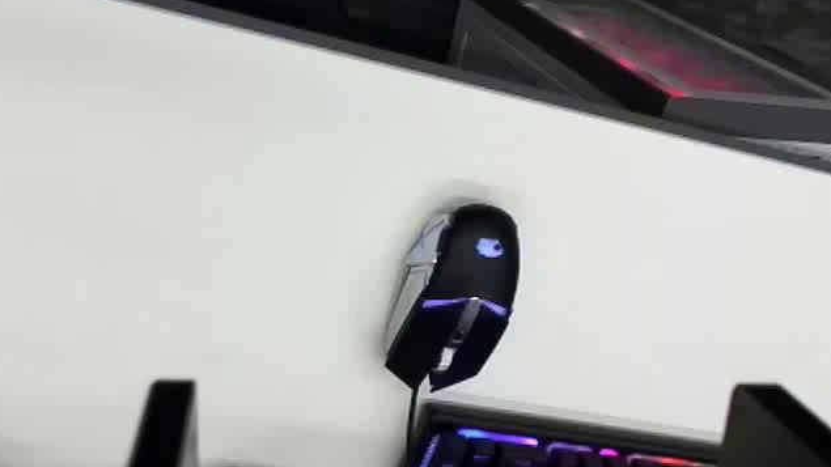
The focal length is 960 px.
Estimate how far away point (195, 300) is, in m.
0.534
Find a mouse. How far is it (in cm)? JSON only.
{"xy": [450, 313], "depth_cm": 52.6}
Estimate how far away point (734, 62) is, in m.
1.057
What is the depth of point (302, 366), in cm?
56.8
